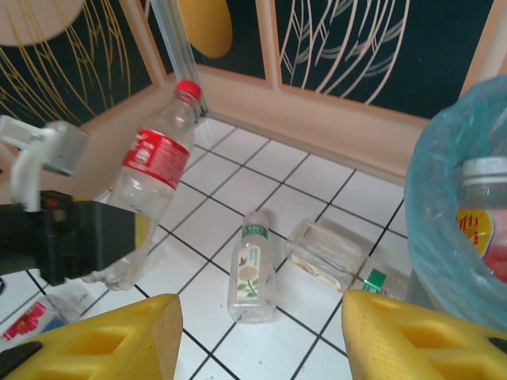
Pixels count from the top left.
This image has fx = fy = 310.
Prompt: Nearest to the fingers out of the blue-bagged bin at pixel <444, 237> and the white-capped bottle at pixel <485, 222>?
A) the white-capped bottle
B) the blue-bagged bin
Response: B

Prompt: What is the current distance between the fingertips and the green-labelled bottle at pixel <253, 269>?
A) 151 millimeters
B) 33 millimeters
C) 71 millimeters
D) 322 millimeters
Response: D

